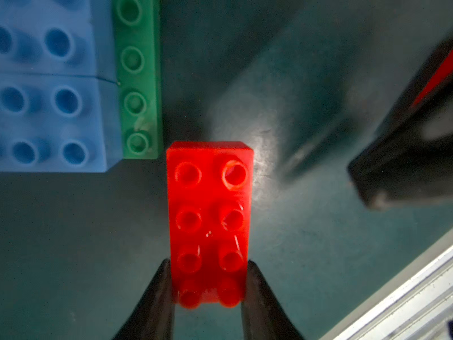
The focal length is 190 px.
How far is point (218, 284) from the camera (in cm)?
8.0
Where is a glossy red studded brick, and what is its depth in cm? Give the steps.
Location: (208, 206)
Opposite edges: (169, 225), (250, 225)
Apparent size = 250 − 169 = 81 px
True size ≈ 3.6 cm
Depth = focal length × true size ÷ apparent size = 190 × 3.6 ÷ 81 = 8.4 cm
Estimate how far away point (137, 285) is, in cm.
13.2
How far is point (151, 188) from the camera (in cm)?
11.4
